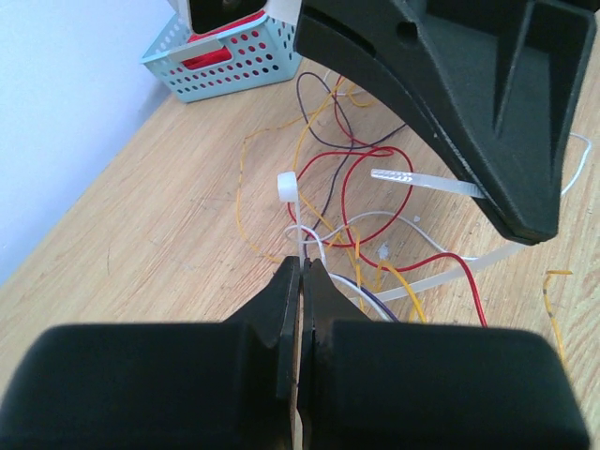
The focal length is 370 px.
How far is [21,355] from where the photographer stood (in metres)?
0.373

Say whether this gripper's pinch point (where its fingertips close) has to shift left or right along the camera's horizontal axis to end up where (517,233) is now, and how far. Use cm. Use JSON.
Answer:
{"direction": "right", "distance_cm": 7.4}

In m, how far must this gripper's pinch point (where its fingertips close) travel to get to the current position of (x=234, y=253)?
0.184

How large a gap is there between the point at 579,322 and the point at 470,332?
0.208 metres

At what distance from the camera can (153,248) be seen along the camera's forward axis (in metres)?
0.379

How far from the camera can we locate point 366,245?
0.273 meters

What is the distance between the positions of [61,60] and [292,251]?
45.6 centimetres

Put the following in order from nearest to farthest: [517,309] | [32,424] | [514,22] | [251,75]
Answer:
[32,424] → [514,22] → [517,309] → [251,75]

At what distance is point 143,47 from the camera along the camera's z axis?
1.929ft

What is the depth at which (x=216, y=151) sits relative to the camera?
43.1 cm

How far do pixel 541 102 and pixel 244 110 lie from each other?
1.276 feet

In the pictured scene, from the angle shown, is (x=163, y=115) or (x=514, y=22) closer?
(x=514, y=22)

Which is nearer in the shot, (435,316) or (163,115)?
(435,316)

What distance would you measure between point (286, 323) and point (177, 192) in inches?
14.52

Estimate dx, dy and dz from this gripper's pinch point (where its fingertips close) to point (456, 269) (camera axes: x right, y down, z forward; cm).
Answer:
(10.5, 1.0, 8.2)

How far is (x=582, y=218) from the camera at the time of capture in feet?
0.711

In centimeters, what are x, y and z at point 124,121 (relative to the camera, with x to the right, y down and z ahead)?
(-28.6, -17.0, 59.1)

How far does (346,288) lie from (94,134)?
0.496 metres

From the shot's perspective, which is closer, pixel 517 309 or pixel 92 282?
pixel 517 309

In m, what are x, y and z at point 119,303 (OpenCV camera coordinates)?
(-0.176, 0.075, 0.355)

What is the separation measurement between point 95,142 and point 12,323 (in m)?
0.283

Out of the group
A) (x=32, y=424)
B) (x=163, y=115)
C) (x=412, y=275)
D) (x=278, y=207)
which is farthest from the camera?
(x=163, y=115)

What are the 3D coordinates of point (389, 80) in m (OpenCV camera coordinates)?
(0.028, -0.045, 0.114)

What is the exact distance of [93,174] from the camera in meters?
0.571

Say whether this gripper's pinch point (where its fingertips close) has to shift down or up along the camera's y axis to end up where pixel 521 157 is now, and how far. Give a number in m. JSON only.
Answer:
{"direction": "up", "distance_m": 0.039}

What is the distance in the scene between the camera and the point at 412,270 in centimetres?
24.6

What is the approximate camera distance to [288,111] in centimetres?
41.5
